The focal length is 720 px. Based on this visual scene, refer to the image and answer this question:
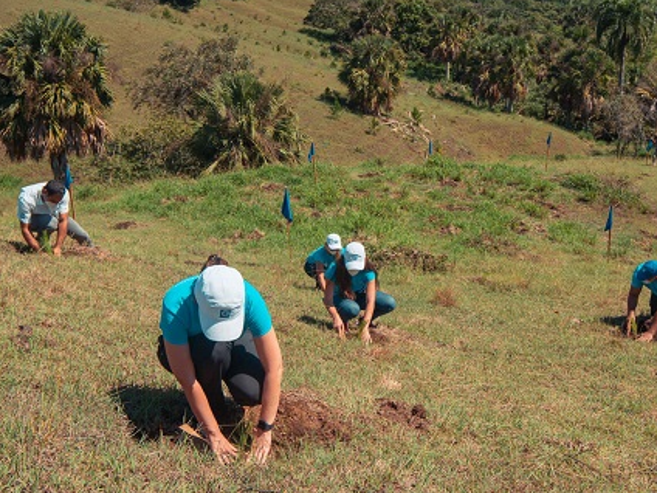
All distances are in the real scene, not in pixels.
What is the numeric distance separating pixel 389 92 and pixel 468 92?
59.8 ft

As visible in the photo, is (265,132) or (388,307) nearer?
(388,307)

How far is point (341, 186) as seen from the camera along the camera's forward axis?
23.4 meters

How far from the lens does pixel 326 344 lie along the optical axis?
29.9 ft

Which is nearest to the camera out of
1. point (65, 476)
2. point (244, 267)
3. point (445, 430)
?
point (65, 476)

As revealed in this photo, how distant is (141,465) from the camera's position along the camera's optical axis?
4461mm

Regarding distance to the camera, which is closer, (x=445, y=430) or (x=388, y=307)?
(x=445, y=430)

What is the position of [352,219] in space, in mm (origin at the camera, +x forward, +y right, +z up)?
(20434, 692, 780)

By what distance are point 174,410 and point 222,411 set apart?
43 cm

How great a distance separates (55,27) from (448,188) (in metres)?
14.9

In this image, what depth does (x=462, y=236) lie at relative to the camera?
20005 millimetres

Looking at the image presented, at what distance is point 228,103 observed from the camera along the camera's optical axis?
95.8ft

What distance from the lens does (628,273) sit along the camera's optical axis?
17.2 meters

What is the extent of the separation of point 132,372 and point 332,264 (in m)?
4.52

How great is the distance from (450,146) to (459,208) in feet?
95.1

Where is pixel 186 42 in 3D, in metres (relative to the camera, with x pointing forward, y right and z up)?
(56.97, -11.13, 16.09)

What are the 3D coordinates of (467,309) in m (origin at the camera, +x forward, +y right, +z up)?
(12.92, 2.49, -1.11)

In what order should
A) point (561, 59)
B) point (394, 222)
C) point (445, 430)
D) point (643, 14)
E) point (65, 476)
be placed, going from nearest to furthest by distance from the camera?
point (65, 476) → point (445, 430) → point (394, 222) → point (643, 14) → point (561, 59)

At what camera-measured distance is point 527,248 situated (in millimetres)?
19329

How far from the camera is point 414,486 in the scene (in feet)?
15.3

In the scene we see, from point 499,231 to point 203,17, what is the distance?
66.7 m

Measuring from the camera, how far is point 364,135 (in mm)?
48934

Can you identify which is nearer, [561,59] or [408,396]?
[408,396]
